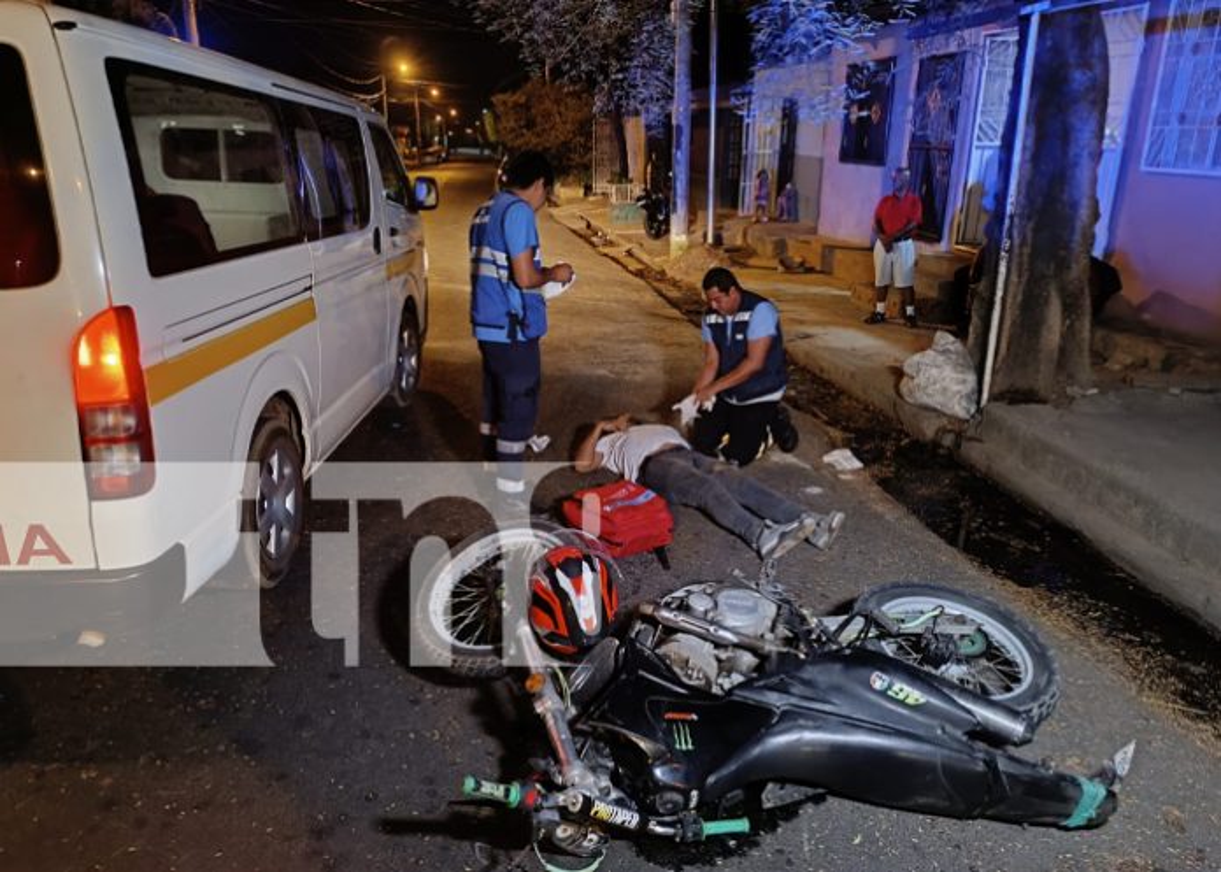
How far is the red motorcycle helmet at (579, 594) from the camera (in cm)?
303.3
